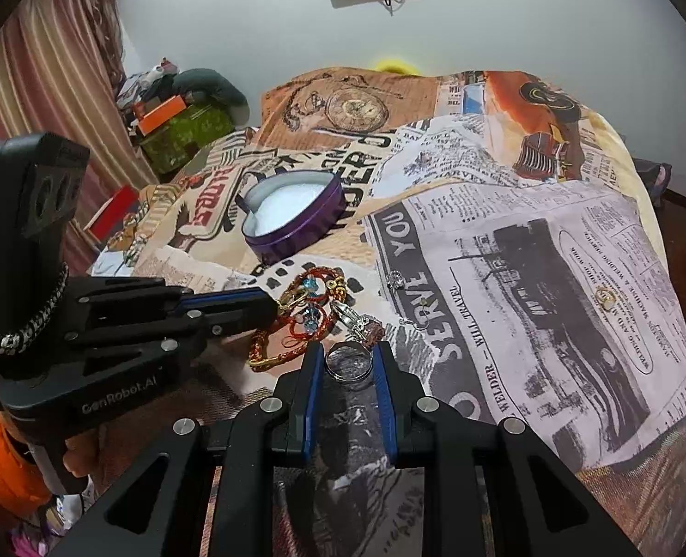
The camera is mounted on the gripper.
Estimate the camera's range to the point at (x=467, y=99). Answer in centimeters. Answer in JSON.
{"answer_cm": 52.3}
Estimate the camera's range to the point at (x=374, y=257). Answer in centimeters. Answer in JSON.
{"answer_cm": 18.1}
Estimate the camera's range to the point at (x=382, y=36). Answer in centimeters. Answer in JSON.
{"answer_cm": 95.3}
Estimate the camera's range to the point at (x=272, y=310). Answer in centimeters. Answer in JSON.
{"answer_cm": 15.4}
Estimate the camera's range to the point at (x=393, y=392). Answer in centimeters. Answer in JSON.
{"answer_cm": 8.5}
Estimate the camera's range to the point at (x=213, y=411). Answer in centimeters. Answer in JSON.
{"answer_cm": 11.7}
